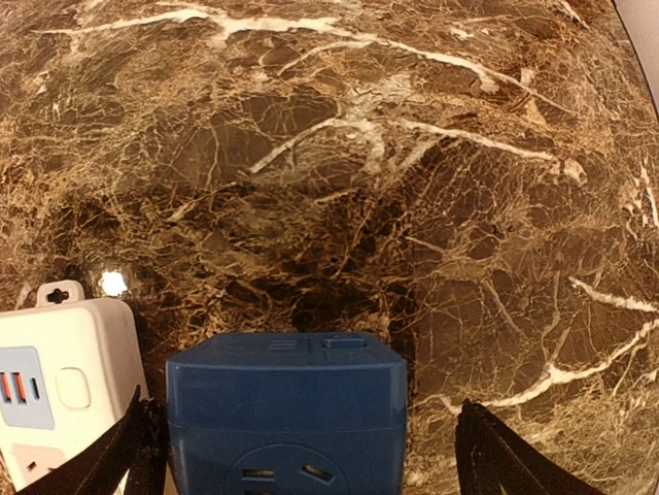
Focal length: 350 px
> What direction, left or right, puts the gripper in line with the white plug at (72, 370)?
Left, no doubt.
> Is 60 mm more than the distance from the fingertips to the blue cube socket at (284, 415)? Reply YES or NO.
YES
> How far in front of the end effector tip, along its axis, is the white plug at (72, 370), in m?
0.008 m in the pointing direction.
